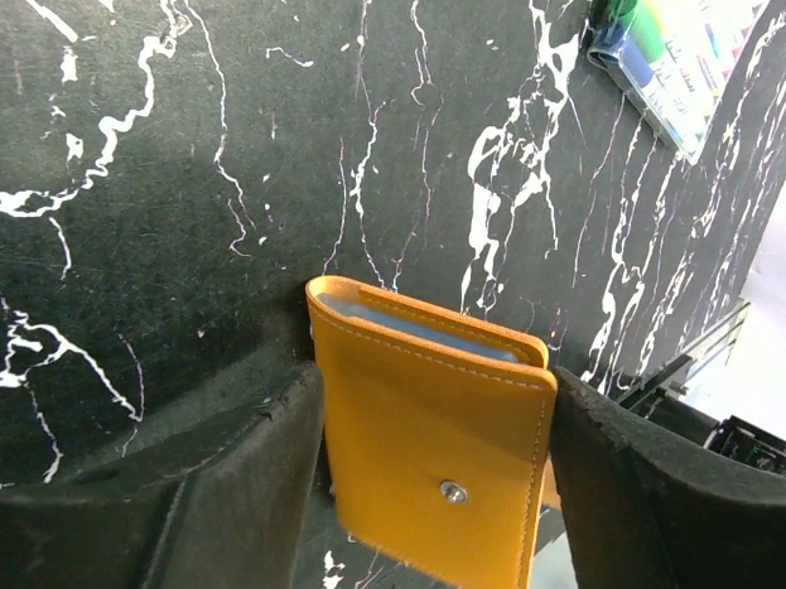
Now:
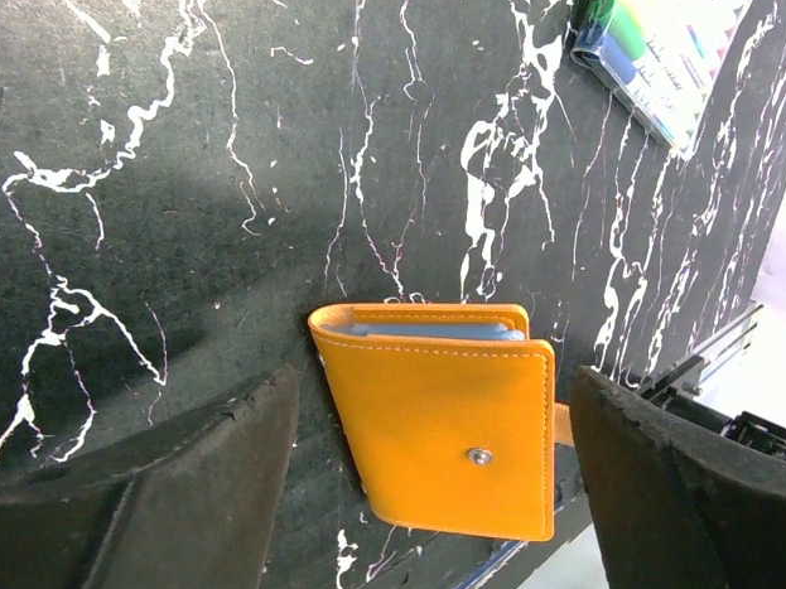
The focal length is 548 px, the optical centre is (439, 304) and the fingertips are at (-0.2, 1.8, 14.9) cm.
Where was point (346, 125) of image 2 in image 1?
[347, 133]
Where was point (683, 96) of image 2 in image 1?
[695, 98]
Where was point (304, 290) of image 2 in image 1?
[296, 313]
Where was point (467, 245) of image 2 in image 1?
[470, 257]
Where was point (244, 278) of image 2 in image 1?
[231, 303]
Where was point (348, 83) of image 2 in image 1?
[352, 88]
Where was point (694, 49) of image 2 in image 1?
[710, 50]
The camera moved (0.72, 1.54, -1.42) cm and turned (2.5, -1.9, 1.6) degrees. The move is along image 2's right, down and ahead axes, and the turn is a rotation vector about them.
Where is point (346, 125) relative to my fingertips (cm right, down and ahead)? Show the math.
In image 1: (347, 133)
Lens distortion: small
Without the rotation = (347, 133) rotated by (-2.5, 1.9, -1.6) degrees = (362, 162)
Disparity in y = 162 − 125 = 37 px
Pixels from centre = 162 − 304 = -142 px
Depth = (focal length × move down − pixels from centre × move ahead) / disparity = (548 × 1.54 − (-142) × (-1.42)) / 37 = (843.92 − 201.64) / 37 = 642.28 / 37 = 17.4 cm
Right of the camera = (x − centre x) × depth / focal length = (346 − 439) × 17.4 / 548 = -3.0 cm
Down from the camera = (y − centre y) × depth / focal length = (125 − 304) × 17.4 / 548 = -5.7 cm
From the fingertips = (right, down, depth) − fingertips = (-3.0, -5.7, 17.4) − (-0.2, 1.8, 14.9) = (-2.8, -7.5, 2.5) cm
Between the fingers? no
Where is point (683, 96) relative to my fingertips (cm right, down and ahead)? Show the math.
In image 1: (695, 98)
Lens distortion: small
Without the rotation = (695, 98) rotated by (-2.5, 1.9, -1.6) degrees = (708, 115)
Disparity in x = 708 − 683 = 25 px
Pixels from centre = 708 − 439 = 269 px
Depth = (focal length × move right − pixels from centre × move ahead) / disparity = (548 × 0.72 − 269 × (-1.42)) / 25 = (394.56 − (-381.98)) / 25 = 776.54 / 25 = 31.1 cm
Right of the camera ≈ 14.0 cm
Down from the camera ≈ -12.0 cm
From the fingertips = (right, down, depth) − fingertips = (14.0, -12.0, 31.1) − (-0.2, 1.8, 14.9) = (14.2, -13.8, 16.2) cm
Between the fingers? no
